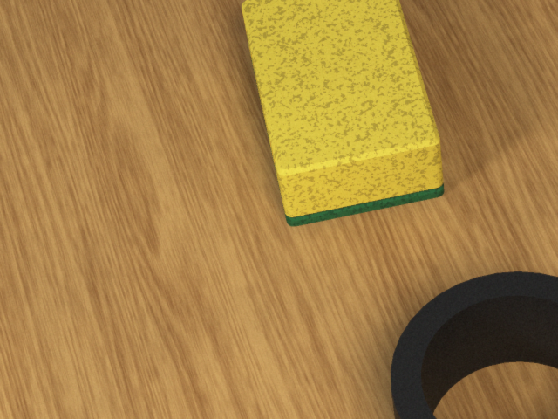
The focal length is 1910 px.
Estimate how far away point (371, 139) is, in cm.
85.3
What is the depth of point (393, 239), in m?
0.87
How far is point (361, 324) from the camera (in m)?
0.84
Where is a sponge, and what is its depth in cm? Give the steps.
Location: (343, 106)
Edge pixels: (263, 116), (422, 81)
Size in pixels = sqrt((422 - 263)^2 + (116 - 81)^2) = 163 px
True size ≈ 7.4 cm
Depth = focal length * true size / size in pixels = 1910 * 7.4 / 163 = 86.7 cm
